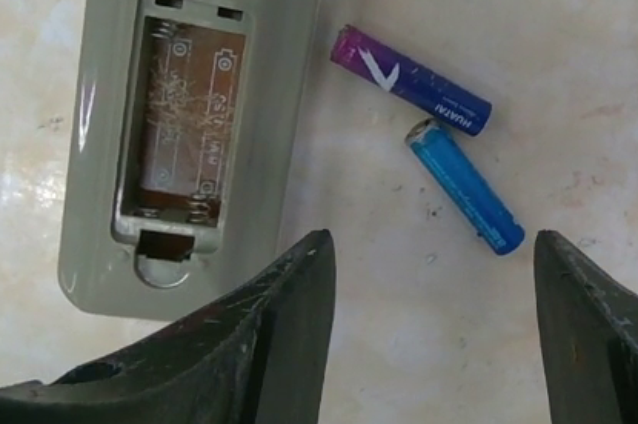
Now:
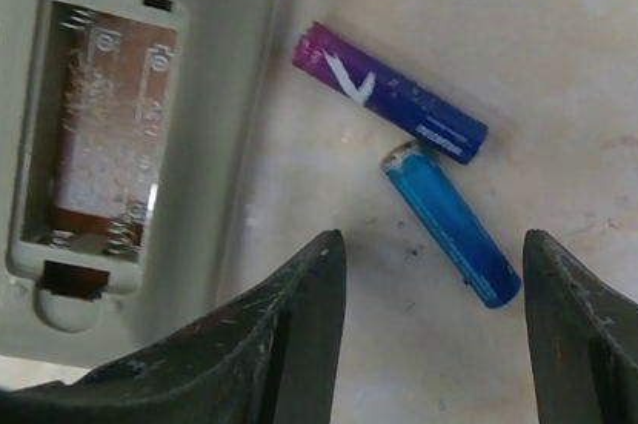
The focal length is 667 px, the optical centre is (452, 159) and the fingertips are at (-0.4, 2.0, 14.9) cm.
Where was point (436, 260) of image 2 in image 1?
[453, 218]
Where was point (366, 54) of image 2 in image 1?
[392, 49]
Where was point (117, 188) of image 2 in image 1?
[192, 169]
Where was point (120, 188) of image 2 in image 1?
[195, 169]
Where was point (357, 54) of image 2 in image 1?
[384, 49]
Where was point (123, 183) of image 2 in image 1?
[197, 165]
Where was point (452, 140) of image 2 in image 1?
[463, 115]
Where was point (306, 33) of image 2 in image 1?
[341, 33]
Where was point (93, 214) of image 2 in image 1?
[172, 192]
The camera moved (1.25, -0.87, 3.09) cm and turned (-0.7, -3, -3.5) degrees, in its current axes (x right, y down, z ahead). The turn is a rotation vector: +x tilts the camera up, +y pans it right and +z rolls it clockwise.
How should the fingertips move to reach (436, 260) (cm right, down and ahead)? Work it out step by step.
Same point in image 1: (453, 218)
Lens distortion: small
Corrected for the turn = (453, 218) rotated by (0.7, 3, 3.5) degrees = (485, 211)
Parallax in x = 485 − 436 = 49 px
Pixels from centre = 485 − 452 = 33 px
Depth = (focal length × move right − pixels from centre × move ahead) ÷ parallax = (667 × 1.25 − 33 × 3.09) ÷ 49 = (833.75 − 101.97) ÷ 49 = 731.78 ÷ 49 = 14.9 cm
Right of the camera = (x − centre x) × depth ÷ focal length = (436 − 452) × 14.9 ÷ 667 = -0.4 cm
Down from the camera = (y − centre y) × depth ÷ focal length = (260 − 159) × 14.9 ÷ 667 = 2.3 cm
Offset = (right, down, depth) − fingertips = (-0.4, 2.3, 14.9) − (-0.4, 2.0, 14.9) = (0.0, 0.3, 0.0) cm
Between the fingers? yes
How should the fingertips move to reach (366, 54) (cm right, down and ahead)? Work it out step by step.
Same point in image 1: (392, 49)
Lens distortion: small
Corrected for the turn = (392, 49) rotated by (0.7, 3, 3.5) degrees = (434, 39)
Parallax in x = 434 − 366 = 68 px
Pixels from centre = 434 − 452 = -18 px
Depth = (focal length × move right − pixels from centre × move ahead) ÷ parallax = (667 × 1.25 − (-18) × 3.09) ÷ 68 = (833.75 − (-55.62)) ÷ 68 = 889.37 ÷ 68 = 13.1 cm
Right of the camera = (x − centre x) × depth ÷ focal length = (366 − 452) × 13.1 ÷ 667 = -1.7 cm
Down from the camera = (y − centre y) × depth ÷ focal length = (54 − 159) × 13.1 ÷ 667 = -2.1 cm
Offset = (right, down, depth) − fingertips = (-1.7, -2.1, 13.1) − (-0.4, 2.0, 14.9) = (-1.3, -4.1, -1.8) cm
Between the fingers? no
